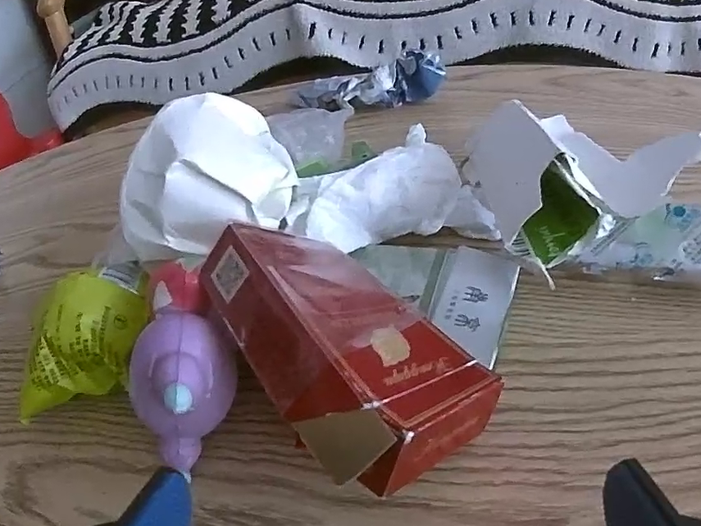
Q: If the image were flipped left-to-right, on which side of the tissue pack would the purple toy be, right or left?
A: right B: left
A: A: right
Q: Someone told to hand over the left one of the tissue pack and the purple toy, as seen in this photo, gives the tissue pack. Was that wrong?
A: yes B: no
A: A: yes
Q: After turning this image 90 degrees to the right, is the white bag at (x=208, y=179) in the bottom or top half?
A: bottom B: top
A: B: top
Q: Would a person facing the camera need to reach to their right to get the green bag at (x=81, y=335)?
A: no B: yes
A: B: yes
